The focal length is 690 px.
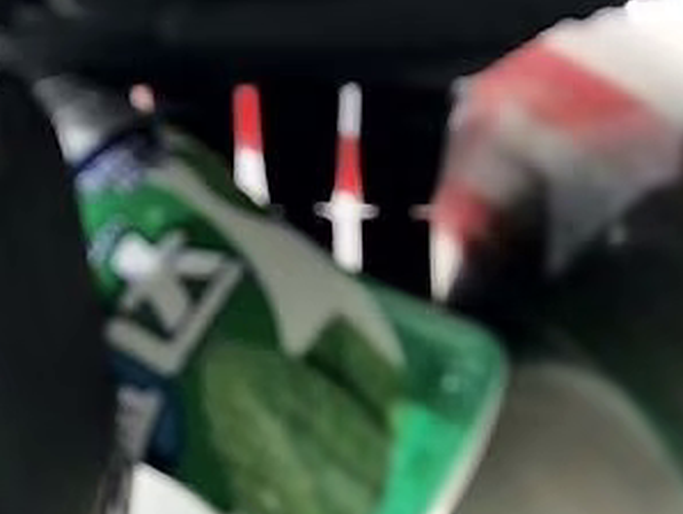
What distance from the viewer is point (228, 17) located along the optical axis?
0.06 metres

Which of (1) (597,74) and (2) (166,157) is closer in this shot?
(2) (166,157)

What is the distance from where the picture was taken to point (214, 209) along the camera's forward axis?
0.09 m

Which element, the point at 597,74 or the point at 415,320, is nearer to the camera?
the point at 415,320

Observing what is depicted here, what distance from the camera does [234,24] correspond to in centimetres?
6.5

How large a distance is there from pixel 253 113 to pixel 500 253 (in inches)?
2.42

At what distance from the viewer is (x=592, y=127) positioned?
0.14m

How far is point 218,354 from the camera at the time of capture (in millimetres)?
81

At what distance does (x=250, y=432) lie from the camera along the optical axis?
0.271 ft

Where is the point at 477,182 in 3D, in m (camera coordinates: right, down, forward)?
(0.029, -0.016, 0.150)

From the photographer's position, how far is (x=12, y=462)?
63 mm

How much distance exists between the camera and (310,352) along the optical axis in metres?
0.09

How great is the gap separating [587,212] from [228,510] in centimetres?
9.3

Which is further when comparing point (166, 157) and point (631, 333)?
point (631, 333)

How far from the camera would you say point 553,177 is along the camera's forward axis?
0.471ft

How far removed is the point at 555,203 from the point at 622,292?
21 mm

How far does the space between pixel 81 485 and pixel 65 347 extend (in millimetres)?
16

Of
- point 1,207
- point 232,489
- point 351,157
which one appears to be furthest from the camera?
point 351,157

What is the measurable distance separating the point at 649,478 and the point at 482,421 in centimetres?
7.2

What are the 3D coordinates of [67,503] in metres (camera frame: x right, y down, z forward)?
(-0.029, 0.026, 0.072)

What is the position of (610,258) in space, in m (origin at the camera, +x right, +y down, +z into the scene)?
(0.051, 0.000, 0.139)

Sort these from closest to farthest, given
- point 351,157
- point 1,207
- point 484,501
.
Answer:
point 1,207 < point 351,157 < point 484,501
